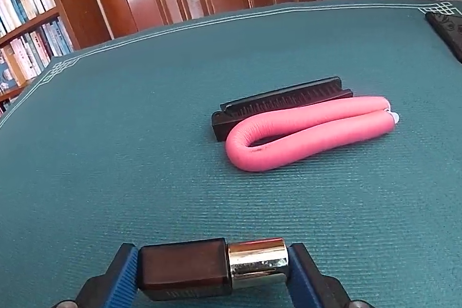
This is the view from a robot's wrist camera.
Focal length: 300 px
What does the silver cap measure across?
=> Looks like 2.3 centimetres.
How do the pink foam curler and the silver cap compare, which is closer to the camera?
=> The silver cap, it seems.
